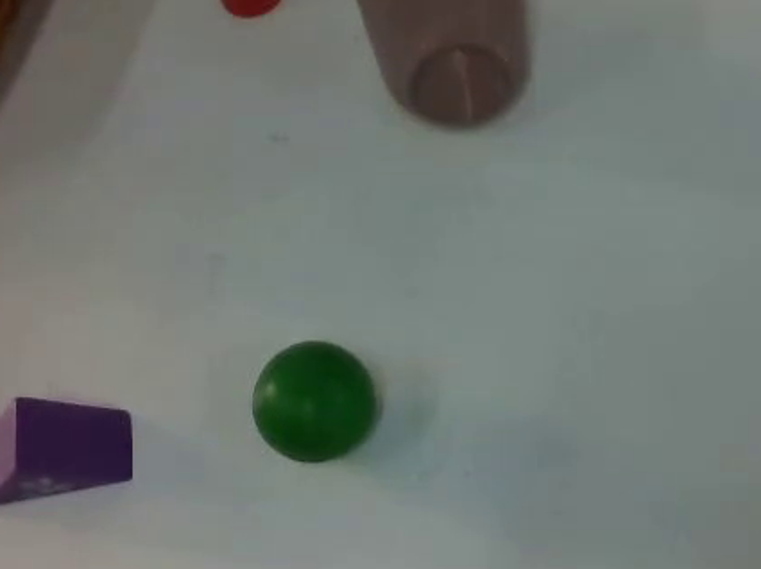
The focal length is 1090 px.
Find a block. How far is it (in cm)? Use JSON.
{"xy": [47, 448], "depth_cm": 39.3}
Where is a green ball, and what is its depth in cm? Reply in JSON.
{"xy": [314, 394], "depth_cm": 38.4}
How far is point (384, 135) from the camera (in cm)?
47.3
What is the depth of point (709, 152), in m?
0.457
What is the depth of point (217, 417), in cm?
42.4
